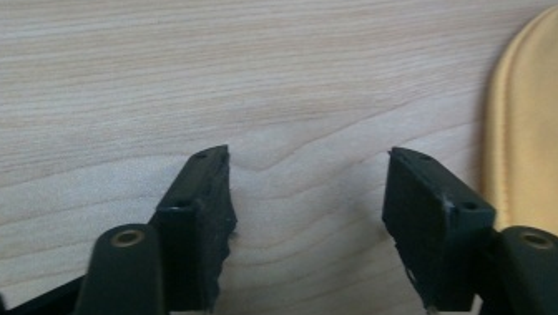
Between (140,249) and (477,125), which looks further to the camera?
(477,125)

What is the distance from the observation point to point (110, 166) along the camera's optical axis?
0.118 m

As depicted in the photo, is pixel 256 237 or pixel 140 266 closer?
pixel 140 266

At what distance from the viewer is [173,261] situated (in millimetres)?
74

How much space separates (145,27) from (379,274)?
0.414 ft

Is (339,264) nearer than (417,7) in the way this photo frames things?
Yes

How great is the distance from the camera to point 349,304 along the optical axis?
10.4 cm

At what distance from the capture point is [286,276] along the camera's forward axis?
0.350ft

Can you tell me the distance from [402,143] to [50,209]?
4.65 inches

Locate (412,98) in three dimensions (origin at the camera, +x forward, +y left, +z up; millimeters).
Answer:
(136, -50, 22)

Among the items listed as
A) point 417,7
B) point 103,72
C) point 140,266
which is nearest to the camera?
point 140,266

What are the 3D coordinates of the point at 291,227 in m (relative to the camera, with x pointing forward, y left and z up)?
(0.113, -0.004, -0.022)

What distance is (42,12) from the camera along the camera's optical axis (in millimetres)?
144

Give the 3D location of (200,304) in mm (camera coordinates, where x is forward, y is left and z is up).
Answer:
(75, 17, -31)

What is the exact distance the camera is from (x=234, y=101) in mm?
131

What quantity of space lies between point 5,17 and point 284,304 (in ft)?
0.498

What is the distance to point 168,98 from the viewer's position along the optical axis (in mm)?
130

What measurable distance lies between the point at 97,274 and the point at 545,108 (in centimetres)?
15.6

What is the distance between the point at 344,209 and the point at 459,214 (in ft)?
0.161

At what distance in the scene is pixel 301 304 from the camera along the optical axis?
0.340 ft

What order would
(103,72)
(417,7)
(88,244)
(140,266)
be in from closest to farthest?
(140,266) → (88,244) → (103,72) → (417,7)

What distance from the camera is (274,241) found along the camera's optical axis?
11.1 cm
